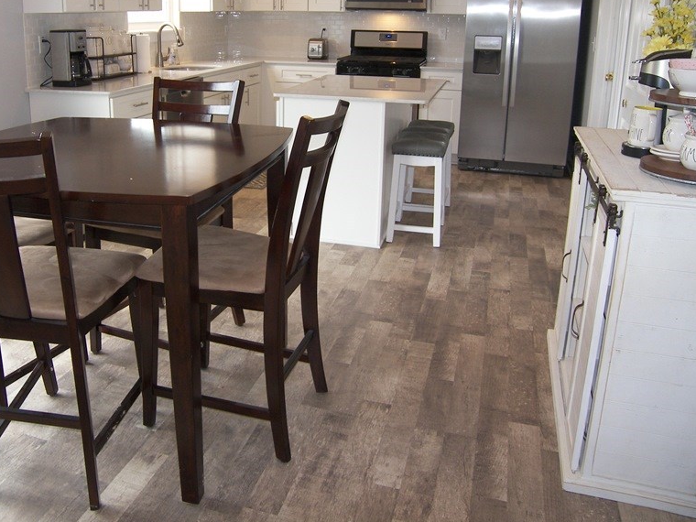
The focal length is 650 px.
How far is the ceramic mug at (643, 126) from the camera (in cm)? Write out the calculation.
Edges: (646, 105), (639, 147)
Real span ≈ 13.8 cm
Span in the image = √((646 − 639)² + (147 − 105)²) = 43 px
Depth = focal length × real span / span in the image = 650 × 13.8 / 43 = 208.6 cm
